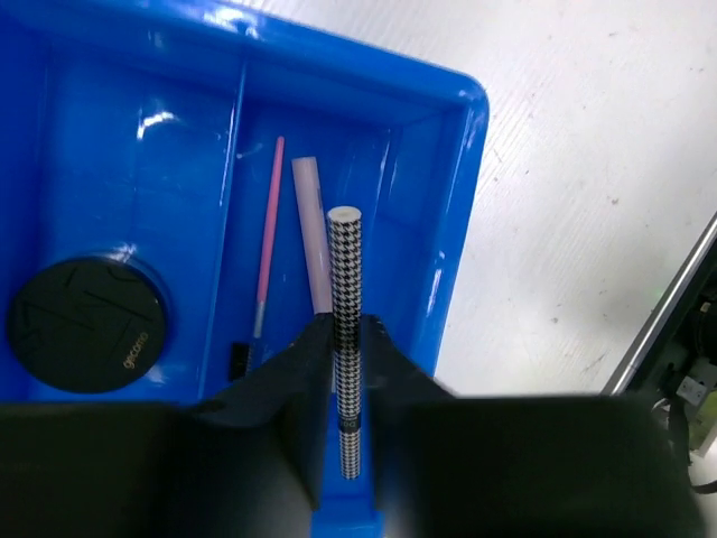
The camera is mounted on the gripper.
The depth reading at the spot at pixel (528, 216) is 27.5 cm.
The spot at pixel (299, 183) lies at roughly 21.7 cm from the camera.
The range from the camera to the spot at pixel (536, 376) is 30.4 cm.
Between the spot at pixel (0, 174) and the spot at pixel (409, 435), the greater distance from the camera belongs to the spot at pixel (0, 174).
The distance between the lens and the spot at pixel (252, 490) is 5.6 cm.
